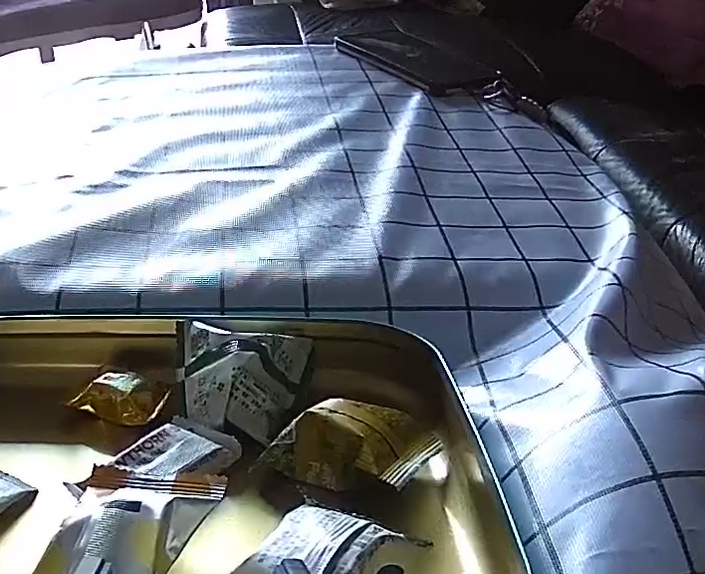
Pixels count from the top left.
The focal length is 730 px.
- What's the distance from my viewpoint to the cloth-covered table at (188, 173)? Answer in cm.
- 47.5 centimetres
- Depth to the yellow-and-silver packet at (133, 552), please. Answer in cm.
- 20.9 centimetres
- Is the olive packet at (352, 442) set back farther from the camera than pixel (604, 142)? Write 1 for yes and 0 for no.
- 0
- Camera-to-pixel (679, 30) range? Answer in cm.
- 172.5 centimetres
